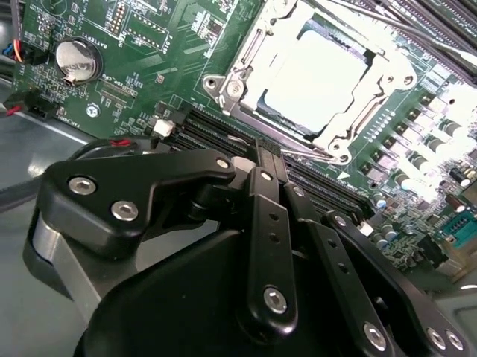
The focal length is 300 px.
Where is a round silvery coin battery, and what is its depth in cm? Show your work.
Position in the image: (77, 61)
Opposite edges: (57, 66), (99, 52)
Apparent span = sqrt((99 - 57)^2 + (66 - 52)^2) = 44 px
True span ≈ 2.3 cm
Depth = focal length * true span / apparent span = 300 * 2.3 / 44 = 15.7 cm
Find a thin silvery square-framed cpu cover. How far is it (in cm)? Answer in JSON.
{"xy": [249, 52], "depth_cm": 14.8}
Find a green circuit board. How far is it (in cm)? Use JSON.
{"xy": [149, 74], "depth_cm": 16.0}
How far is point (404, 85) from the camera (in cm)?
16.2
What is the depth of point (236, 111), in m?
0.165
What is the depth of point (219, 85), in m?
0.162
